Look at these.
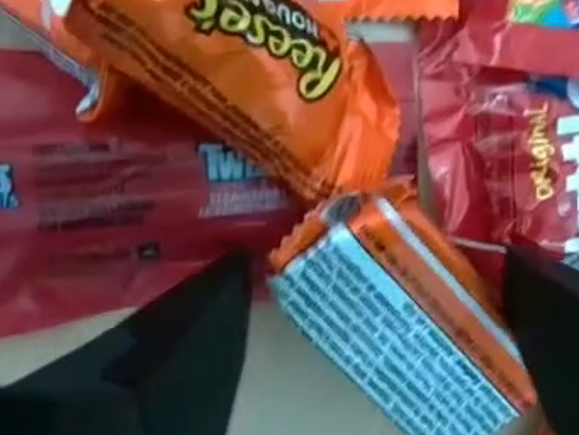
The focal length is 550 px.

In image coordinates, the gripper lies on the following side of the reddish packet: right.
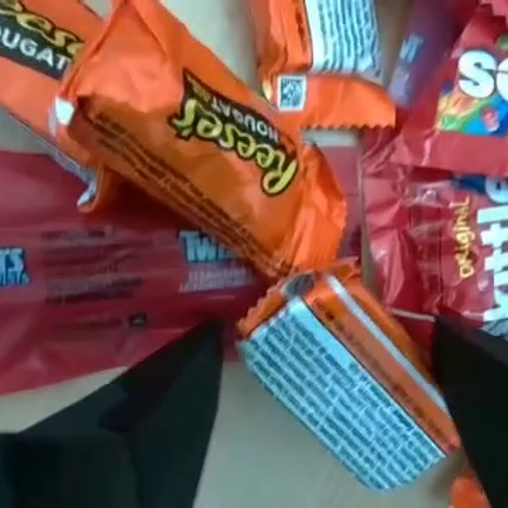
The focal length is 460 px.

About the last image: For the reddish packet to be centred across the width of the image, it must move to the right.
